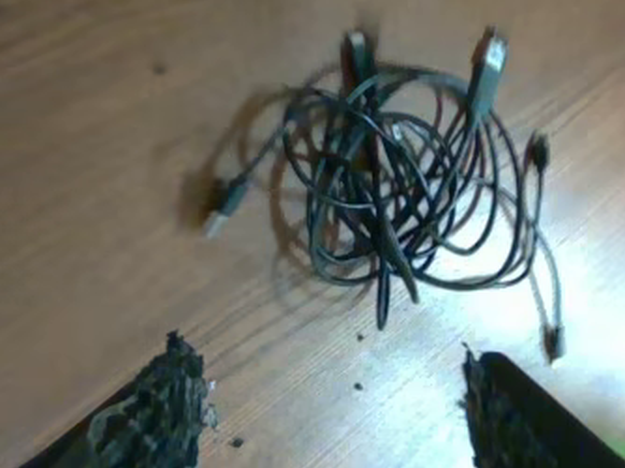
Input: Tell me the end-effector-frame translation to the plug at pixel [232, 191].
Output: Left: 55 millimetres; down: 66 millimetres; forward: 183 millimetres.
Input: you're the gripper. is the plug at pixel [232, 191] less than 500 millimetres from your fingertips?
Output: Yes.
